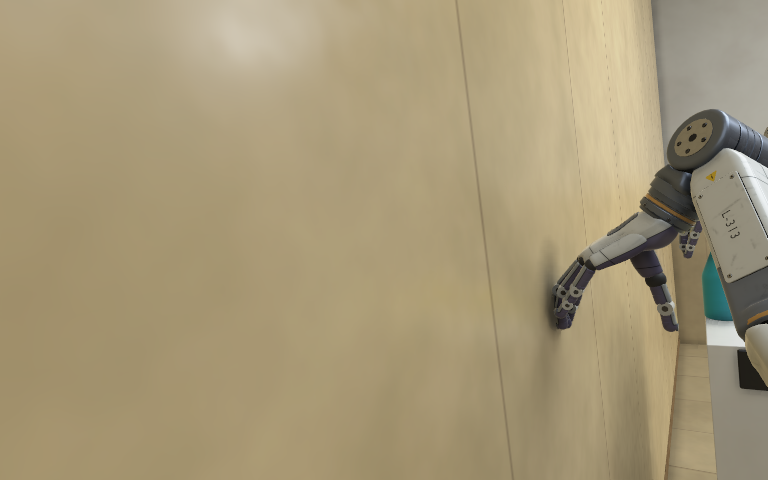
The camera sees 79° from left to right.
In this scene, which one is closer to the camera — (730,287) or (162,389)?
(162,389)

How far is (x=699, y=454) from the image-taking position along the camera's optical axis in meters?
1.85

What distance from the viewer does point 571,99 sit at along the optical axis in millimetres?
785

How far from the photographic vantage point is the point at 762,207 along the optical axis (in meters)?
0.40

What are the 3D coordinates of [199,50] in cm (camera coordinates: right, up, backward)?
(-7.6, 7.8, -19.4)

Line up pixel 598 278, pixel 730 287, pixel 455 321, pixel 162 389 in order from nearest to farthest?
pixel 162 389
pixel 455 321
pixel 730 287
pixel 598 278

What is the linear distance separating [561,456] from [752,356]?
30.5 centimetres

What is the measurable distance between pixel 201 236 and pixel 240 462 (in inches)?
3.79

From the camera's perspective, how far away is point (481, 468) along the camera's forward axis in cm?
39.7

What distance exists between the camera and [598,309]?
862 mm

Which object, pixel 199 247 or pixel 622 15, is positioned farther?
pixel 622 15

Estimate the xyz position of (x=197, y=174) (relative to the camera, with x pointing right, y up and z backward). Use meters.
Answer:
(-0.075, 0.026, -0.190)

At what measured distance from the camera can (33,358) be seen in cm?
14.0

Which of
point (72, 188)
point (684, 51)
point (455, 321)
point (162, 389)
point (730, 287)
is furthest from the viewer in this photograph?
point (684, 51)

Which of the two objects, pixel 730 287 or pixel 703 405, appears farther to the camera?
pixel 703 405

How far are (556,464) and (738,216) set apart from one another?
35.3 centimetres

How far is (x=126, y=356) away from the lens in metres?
0.16

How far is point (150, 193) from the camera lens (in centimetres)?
17.3

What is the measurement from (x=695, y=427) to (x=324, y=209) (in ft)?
7.88

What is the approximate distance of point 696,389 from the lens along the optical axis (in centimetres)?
236.4

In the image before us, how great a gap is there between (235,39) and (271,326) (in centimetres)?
13.0

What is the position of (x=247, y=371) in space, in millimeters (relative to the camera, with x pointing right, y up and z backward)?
(-59, -57, -204)

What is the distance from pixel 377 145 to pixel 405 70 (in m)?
0.07
